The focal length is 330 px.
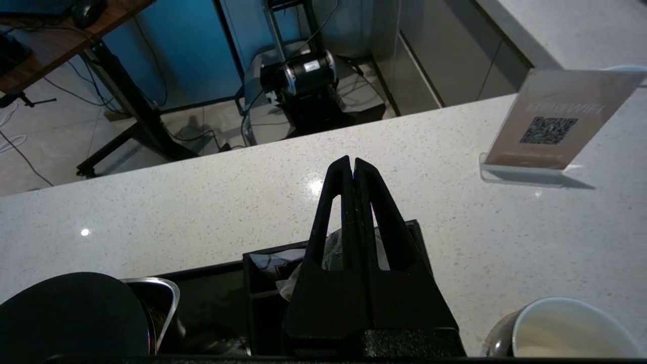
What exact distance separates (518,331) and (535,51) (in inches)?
20.74

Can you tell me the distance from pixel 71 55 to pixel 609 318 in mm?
1091

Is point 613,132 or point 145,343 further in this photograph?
point 613,132

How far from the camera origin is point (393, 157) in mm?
470

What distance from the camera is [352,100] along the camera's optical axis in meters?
1.433

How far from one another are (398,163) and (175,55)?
137.9 cm

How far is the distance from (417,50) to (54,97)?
2112 mm

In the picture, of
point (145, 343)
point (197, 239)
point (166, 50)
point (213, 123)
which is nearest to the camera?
point (145, 343)

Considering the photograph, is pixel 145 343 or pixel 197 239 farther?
pixel 197 239

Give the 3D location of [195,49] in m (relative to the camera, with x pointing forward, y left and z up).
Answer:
(1.460, 0.578, 0.613)

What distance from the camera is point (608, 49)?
544 mm

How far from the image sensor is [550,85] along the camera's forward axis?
327 mm

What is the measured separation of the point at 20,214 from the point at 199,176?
26.4 cm

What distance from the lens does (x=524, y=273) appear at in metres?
0.367

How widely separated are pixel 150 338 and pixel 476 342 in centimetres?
30.5

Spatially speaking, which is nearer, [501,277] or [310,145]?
[501,277]

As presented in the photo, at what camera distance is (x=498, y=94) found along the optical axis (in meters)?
0.758

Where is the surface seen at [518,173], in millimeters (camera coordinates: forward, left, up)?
(434, -256, 17)

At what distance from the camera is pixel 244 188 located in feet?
1.522

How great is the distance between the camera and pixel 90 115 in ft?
6.131

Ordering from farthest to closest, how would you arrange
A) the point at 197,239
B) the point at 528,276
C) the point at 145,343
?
the point at 197,239 → the point at 528,276 → the point at 145,343

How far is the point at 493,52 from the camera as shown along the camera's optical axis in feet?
2.418

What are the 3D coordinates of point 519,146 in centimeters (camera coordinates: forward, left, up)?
(40.2, -23.8, 4.9)
